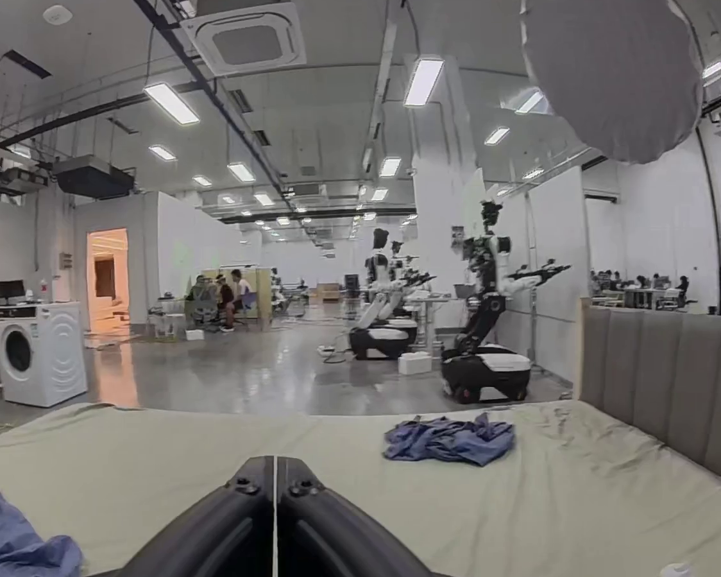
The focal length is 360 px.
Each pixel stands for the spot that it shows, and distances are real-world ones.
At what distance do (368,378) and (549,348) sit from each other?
1.800 meters

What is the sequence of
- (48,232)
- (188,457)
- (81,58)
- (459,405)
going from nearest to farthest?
1. (188,457)
2. (459,405)
3. (81,58)
4. (48,232)

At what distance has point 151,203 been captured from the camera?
6715mm

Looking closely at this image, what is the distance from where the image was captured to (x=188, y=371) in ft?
12.258

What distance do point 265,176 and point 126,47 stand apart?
441.0 cm

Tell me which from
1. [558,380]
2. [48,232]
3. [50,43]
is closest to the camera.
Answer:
[558,380]

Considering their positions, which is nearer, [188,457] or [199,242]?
[188,457]

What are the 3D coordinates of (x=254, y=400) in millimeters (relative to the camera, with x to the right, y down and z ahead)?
(-854, 930, 2839)

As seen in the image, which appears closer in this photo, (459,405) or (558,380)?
(459,405)

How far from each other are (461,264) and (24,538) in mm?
6583

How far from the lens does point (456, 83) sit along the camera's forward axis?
649.0 centimetres

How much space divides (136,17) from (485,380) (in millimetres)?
6601

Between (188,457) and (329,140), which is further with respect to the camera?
(329,140)

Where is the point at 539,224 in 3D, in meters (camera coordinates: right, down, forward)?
(1.771, -0.629, 3.350)

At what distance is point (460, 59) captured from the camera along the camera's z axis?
6.545 metres

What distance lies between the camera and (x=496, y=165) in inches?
348.75

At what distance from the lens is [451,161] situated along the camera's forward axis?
6536mm

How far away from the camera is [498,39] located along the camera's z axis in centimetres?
572.0

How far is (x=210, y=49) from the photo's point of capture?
9.530ft

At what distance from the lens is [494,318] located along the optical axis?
2808 millimetres

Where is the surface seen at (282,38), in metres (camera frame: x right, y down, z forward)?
(-0.613, -2.428, 2.972)

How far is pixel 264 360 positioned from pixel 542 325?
3240 mm

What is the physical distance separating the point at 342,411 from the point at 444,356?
96.6cm
